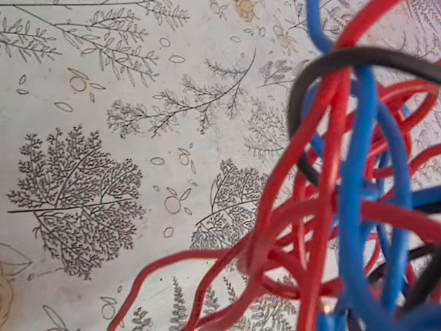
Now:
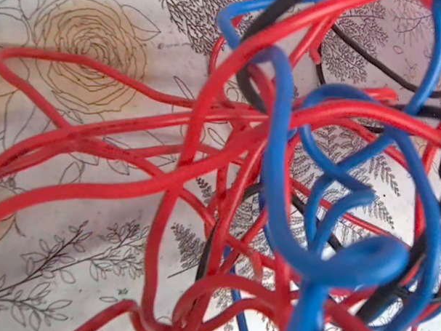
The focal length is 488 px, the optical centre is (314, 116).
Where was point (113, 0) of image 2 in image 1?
out of view
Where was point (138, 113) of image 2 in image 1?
out of view
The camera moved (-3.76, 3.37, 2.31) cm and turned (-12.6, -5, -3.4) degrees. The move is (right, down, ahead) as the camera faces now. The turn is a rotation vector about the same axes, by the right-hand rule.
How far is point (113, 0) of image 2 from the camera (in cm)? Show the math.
Same point in image 1: out of view, so can't triangulate
Depth ~ 17.5 cm
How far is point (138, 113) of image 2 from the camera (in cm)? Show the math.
Same point in image 1: out of view, so can't triangulate
Depth ~ 17.4 cm
